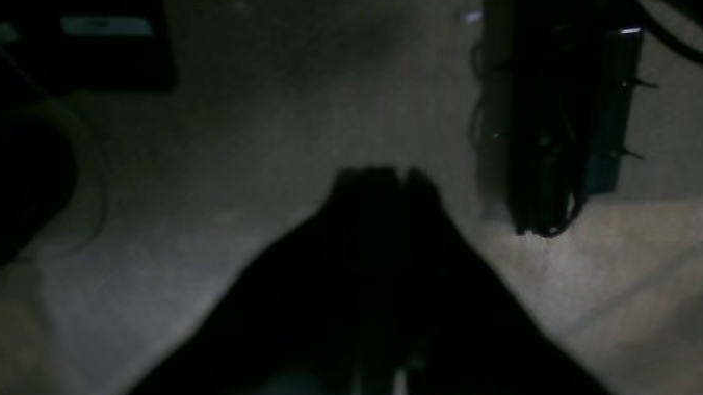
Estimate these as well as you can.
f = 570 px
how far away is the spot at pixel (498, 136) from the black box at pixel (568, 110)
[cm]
It comes to 9.7 centimetres.

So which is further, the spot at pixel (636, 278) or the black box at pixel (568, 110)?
Looks like the spot at pixel (636, 278).

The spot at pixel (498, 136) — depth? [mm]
Maybe 677 millimetres.

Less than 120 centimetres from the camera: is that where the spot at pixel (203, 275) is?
yep

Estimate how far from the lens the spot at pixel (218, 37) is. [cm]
63.8 centimetres or so.

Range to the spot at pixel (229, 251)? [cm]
The spot at pixel (229, 251) sits about 80.5 centimetres away.

